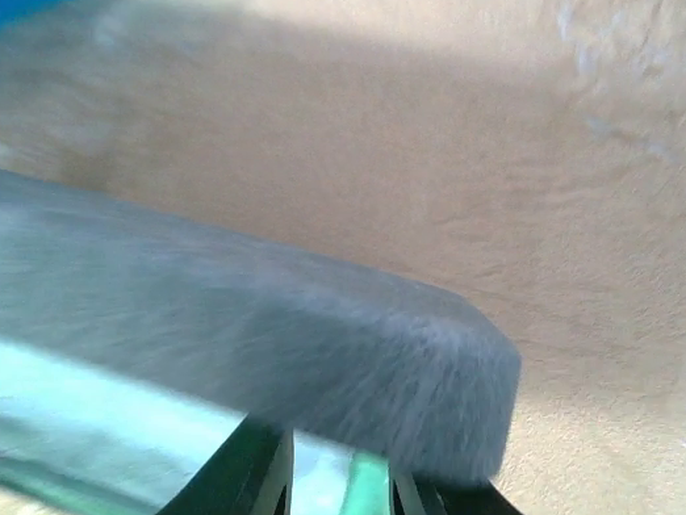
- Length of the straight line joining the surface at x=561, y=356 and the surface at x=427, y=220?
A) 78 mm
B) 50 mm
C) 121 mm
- B
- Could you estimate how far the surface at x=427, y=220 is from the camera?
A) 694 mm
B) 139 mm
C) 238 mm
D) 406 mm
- B
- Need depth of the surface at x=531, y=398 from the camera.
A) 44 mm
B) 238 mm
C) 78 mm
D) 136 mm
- D
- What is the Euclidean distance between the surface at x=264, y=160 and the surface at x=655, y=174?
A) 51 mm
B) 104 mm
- B
